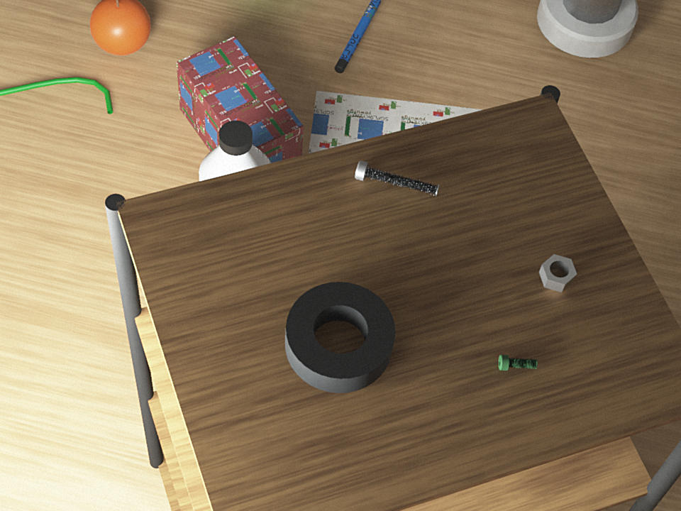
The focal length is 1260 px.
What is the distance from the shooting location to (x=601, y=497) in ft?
2.85

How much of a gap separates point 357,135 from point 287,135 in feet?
0.41

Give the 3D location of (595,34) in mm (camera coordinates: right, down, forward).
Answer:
(289, -250, 1429)

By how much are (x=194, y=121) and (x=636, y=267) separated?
0.67m

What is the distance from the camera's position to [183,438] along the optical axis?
0.87m

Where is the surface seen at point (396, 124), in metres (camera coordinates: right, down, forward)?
(0.061, -0.144, 1.388)

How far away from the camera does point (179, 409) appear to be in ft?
2.89

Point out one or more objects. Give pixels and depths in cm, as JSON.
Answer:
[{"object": "bolt", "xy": [516, 363], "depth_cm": 75.0}]

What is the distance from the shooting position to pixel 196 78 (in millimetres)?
1301

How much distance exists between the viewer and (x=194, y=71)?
1.31 metres

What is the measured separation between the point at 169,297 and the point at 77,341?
48.7 centimetres

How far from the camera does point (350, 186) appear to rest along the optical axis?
32.19 inches

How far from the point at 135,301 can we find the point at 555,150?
0.31 m

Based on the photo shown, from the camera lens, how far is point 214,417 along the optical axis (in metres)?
0.73

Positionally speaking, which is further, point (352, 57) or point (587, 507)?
point (352, 57)

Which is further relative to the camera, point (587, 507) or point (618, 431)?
point (587, 507)

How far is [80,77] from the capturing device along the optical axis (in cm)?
138.7

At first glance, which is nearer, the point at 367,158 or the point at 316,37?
the point at 367,158
